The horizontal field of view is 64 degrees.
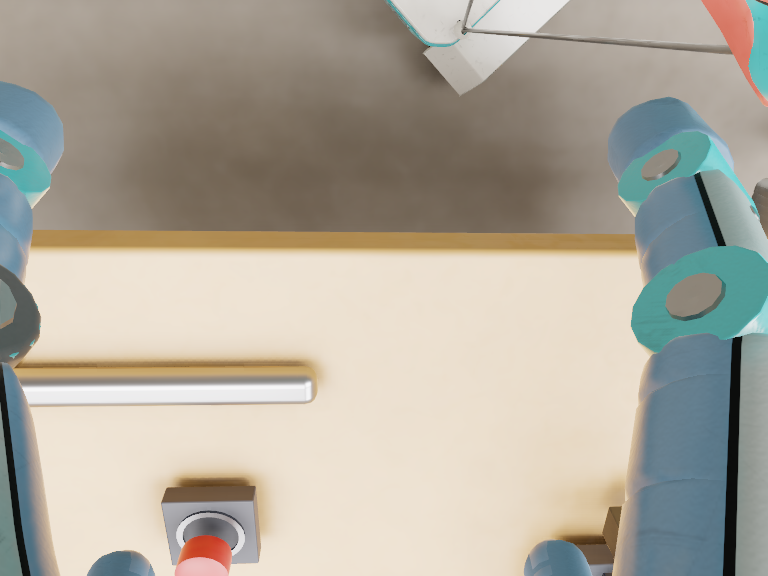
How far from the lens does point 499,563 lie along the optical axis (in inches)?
28.00

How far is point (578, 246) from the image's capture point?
0.546 metres

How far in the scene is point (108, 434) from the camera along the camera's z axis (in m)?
0.595

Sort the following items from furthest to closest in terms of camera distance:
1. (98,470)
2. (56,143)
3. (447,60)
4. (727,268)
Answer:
(447,60) → (98,470) → (56,143) → (727,268)

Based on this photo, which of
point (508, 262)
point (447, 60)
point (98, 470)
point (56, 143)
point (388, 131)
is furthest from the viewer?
point (388, 131)

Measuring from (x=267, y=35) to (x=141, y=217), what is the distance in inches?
18.42

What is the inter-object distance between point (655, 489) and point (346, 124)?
1245 mm

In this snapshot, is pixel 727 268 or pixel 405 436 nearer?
pixel 727 268

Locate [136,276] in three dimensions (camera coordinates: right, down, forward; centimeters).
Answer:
(-21.2, -1.0, 52.2)

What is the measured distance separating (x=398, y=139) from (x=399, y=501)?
0.809m

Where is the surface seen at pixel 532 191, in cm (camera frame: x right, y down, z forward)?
(32.4, -21.1, 133.0)

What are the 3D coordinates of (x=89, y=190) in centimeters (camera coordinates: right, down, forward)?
(-61.5, -20.4, 127.3)

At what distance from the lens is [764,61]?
355 mm

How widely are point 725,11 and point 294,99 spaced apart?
95.5 cm

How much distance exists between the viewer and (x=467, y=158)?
1.289 meters

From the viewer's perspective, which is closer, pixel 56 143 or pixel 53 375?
pixel 56 143

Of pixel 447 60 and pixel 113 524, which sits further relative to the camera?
pixel 447 60

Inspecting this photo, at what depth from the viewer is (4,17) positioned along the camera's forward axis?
1120 millimetres

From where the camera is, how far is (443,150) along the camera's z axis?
1278 millimetres

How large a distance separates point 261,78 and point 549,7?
1.801 feet

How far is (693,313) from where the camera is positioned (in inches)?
2.42

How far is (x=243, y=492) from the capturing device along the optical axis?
611 mm

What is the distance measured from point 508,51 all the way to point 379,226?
1.489ft
